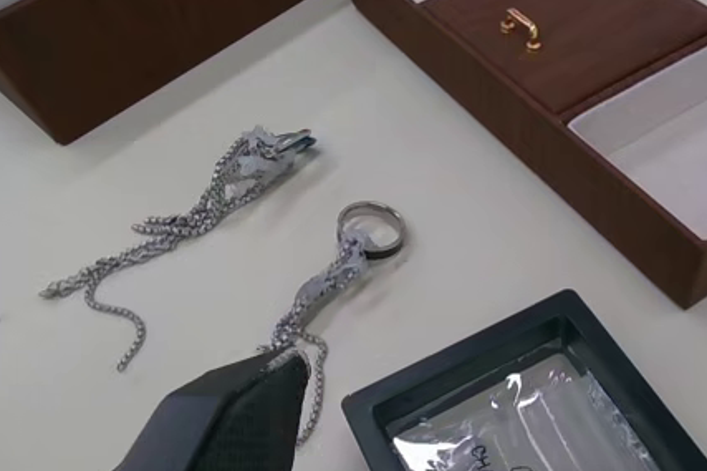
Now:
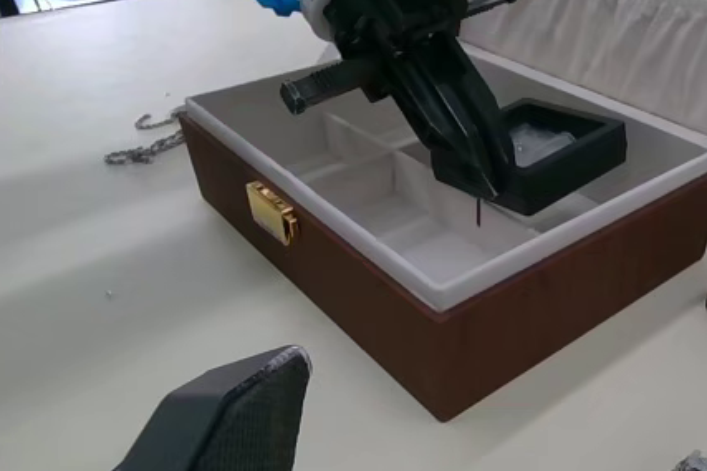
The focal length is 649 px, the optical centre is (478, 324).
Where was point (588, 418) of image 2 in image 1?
[200, 121]
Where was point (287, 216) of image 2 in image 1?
out of view
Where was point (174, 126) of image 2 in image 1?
out of view
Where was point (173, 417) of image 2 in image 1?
on the gripper
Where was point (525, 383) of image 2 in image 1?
[151, 100]
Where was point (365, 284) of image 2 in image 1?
out of view
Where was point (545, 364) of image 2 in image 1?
[176, 80]
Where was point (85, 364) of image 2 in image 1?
out of view
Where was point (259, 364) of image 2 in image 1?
on the gripper
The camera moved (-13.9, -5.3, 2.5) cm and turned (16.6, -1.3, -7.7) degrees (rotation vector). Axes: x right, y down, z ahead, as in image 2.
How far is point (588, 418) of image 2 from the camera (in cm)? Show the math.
Same point in image 1: (200, 121)
Lens distortion: small
With the camera's turn undone = (200, 121) rotated by (-16.6, 1.3, 7.7) degrees = (247, 284)
Shift in x = 247 - 588 = -341 px
Pixels from centre = 247 - 478 = -231 px
Depth = (focal length * move right - pixels from centre * move ahead) / shift = (649 * (-13.9) - (-231) * 2.5) / (-341) = (-9021.1 - (-577.5)) / (-341) = -8443.6 / (-341) = 24.8 cm
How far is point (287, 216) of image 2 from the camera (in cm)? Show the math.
Same point in image 1: out of view, so can't triangulate
Depth by eye: about 26.8 cm
